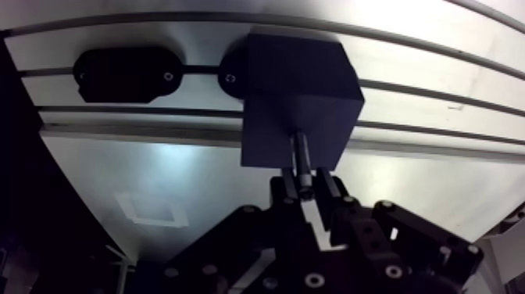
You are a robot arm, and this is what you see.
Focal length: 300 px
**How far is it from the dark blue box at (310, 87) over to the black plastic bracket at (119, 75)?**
That's roughly 15.4 cm.

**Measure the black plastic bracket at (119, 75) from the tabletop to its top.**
I'd say 2.6 cm.

